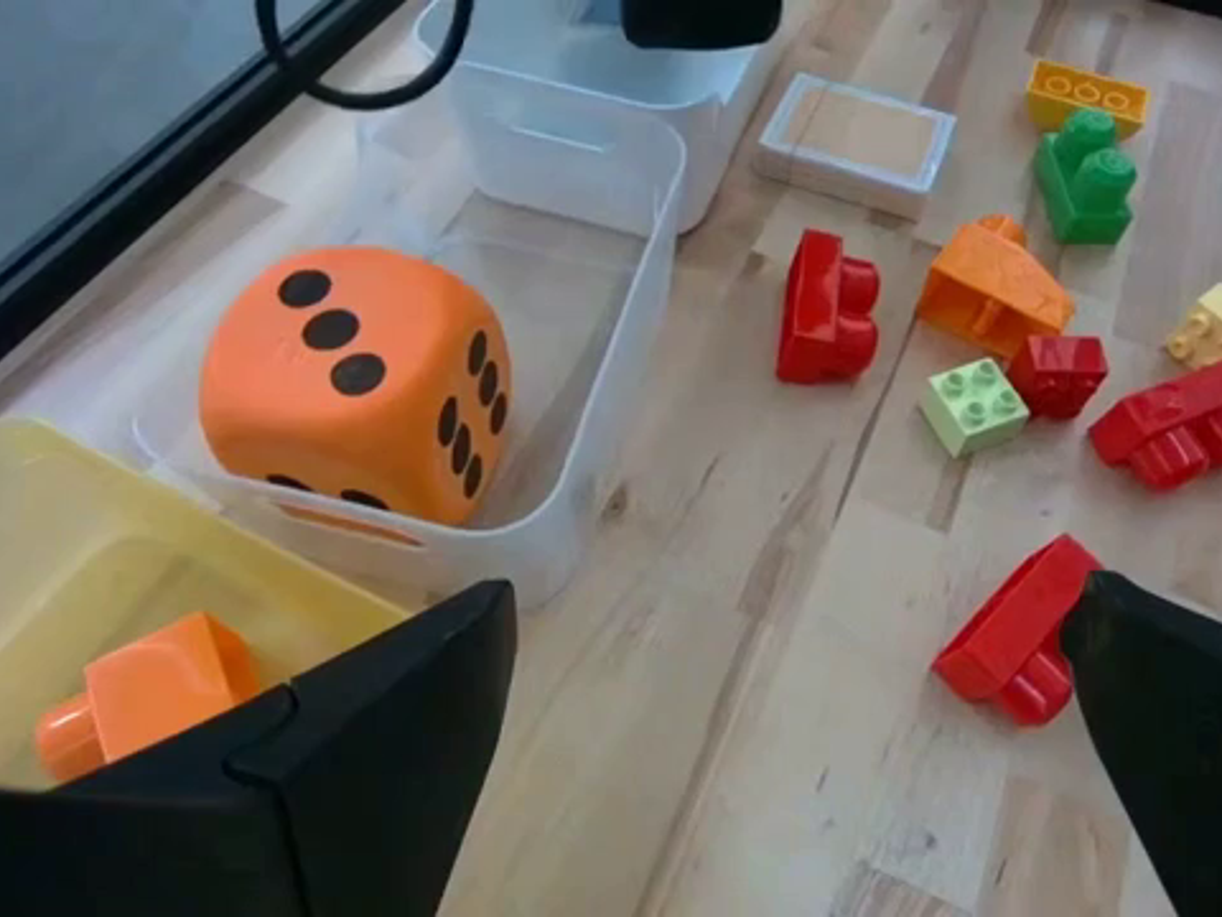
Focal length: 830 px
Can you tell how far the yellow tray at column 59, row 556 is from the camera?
Approximately 30.9 cm.
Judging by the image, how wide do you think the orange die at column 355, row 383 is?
Approximately 9.9 cm.
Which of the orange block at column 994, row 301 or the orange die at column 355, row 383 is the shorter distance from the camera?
The orange die.
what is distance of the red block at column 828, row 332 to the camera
Approximately 34.5 cm.
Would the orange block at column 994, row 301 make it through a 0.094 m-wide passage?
Yes.
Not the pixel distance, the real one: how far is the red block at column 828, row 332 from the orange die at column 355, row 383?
Approximately 18.5 cm.
